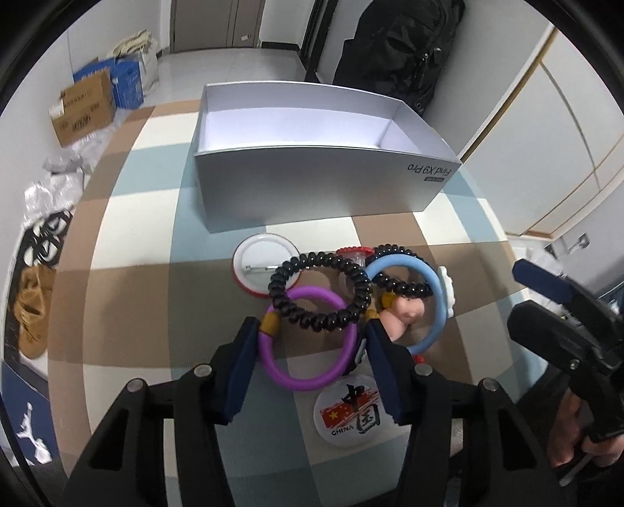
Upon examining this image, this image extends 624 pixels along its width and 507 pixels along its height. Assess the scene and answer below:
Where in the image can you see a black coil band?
(319, 291)

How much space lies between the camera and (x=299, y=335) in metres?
0.129

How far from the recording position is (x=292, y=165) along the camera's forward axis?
0.116 m

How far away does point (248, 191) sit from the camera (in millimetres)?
124

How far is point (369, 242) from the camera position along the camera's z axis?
17.1 centimetres

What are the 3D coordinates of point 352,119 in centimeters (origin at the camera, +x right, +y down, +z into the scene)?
(3.9, -14.0, 19.7)

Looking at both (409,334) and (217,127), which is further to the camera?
(217,127)

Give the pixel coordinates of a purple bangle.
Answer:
[307,374]

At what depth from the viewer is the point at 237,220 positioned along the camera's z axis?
14.3 centimetres

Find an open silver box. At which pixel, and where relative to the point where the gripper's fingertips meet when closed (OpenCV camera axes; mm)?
[312,187], offset (1, -81, 6)

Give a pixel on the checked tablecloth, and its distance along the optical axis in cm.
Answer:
[128, 226], 13.1 cm

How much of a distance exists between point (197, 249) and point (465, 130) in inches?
19.52

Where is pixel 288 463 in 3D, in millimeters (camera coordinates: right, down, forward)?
(-12, 103, 93)

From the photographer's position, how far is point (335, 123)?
19.7cm

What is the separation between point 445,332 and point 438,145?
5.88 inches

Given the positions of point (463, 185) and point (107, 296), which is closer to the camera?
point (107, 296)

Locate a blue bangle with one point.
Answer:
(441, 305)

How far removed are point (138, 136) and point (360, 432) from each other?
1.012 feet

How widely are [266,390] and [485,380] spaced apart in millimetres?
101

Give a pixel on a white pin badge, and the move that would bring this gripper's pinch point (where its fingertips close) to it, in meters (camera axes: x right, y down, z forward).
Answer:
[265, 265], offset (-0.027, -0.035, 0.011)

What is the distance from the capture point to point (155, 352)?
0.341 ft

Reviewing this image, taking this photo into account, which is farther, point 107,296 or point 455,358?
point 455,358

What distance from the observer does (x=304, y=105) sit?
0.171 m
